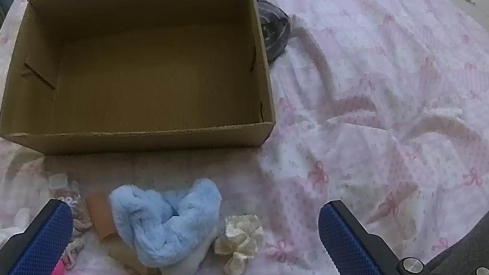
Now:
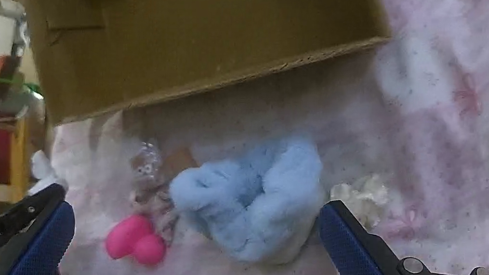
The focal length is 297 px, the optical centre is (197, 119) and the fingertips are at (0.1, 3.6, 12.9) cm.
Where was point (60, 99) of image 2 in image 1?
[12, 118]
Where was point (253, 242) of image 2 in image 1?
[171, 242]
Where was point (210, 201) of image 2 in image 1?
[143, 206]
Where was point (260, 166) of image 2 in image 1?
[174, 201]
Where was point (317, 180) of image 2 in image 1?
[218, 208]
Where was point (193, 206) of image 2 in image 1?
[131, 207]
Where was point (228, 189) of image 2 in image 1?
[154, 204]
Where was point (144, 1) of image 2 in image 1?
[97, 82]
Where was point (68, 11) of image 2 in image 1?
[40, 60]
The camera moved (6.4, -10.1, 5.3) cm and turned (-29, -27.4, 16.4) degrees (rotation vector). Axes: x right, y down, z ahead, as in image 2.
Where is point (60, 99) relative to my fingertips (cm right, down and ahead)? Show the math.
Match in image 1: (12, 118)
Lens distortion: too large to triangulate
Depth by eye ≈ 27.5 cm
Right of the camera ≈ -13.7 cm
Down from the camera ≈ -2.0 cm
Offset = (right, down, depth) - fingertips = (-13.7, -2.0, 27.5) - (0.1, 3.6, 12.9) = (-13.8, -5.6, 14.6) cm
Between the fingers? no
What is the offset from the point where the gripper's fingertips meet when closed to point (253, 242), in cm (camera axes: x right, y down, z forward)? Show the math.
Match in image 1: (171, 242)
Lens distortion: significant, but it mostly cancels in the depth
With the camera's turn undone = (171, 242) rotated by (29, 27.4, -16.4) degrees = (333, 69)
Parallax in y = 69 - 242 = -173 px
Pixels from centre = 69 - 119 = -50 px
Depth = (focal length · move down - pixels from centre · move ahead) / parallax = (297 · (-10.1) - (-50) · 5.3) / (-173) = (-2999.7 - (-265)) / (-173) = -2734.7 / (-173) = 15.8 cm
Right of the camera ≈ 3.2 cm
Down from the camera ≈ 7.0 cm
Offset = (right, down, depth) - fingertips = (3.2, 7.0, 15.8) - (0.1, 3.6, 12.9) = (3.1, 3.4, 2.9) cm
Between the fingers? no
